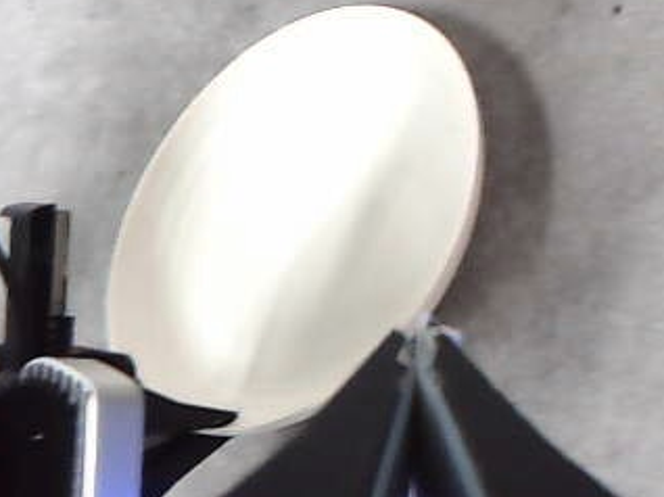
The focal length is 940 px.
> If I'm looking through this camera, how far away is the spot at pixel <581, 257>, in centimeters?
35.3 cm.
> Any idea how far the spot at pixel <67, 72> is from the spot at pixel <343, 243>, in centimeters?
About 27.3 cm apart.
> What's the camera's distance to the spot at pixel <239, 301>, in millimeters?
It's about 467 mm away.
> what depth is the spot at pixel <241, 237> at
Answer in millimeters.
About 476 mm from the camera.
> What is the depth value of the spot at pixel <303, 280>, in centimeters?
About 44.3 cm.
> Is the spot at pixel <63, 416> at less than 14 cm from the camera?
no
